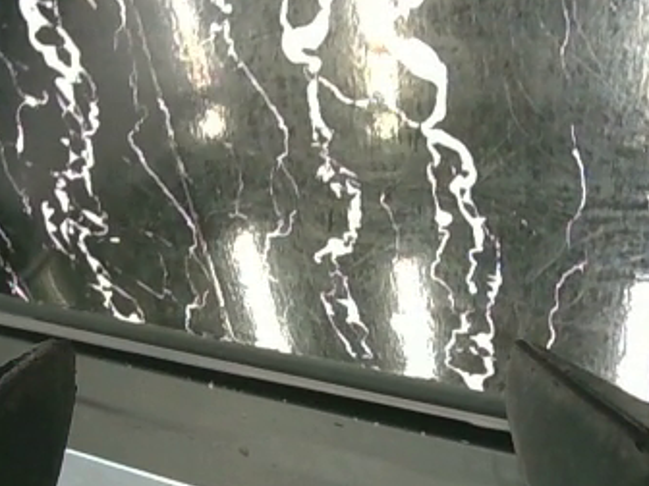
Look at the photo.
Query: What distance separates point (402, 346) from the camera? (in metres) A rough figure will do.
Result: I'd say 0.38 metres.
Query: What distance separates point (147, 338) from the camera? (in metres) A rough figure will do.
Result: I'd say 0.46 metres.
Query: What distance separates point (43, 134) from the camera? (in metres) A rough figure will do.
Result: I'd say 0.38 metres.
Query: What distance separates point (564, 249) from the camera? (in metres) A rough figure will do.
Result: I'd say 0.30 metres.
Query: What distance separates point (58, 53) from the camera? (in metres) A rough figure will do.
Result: I'd say 0.35 metres.
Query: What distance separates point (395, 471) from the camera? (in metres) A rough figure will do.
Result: I'd say 0.44 metres.
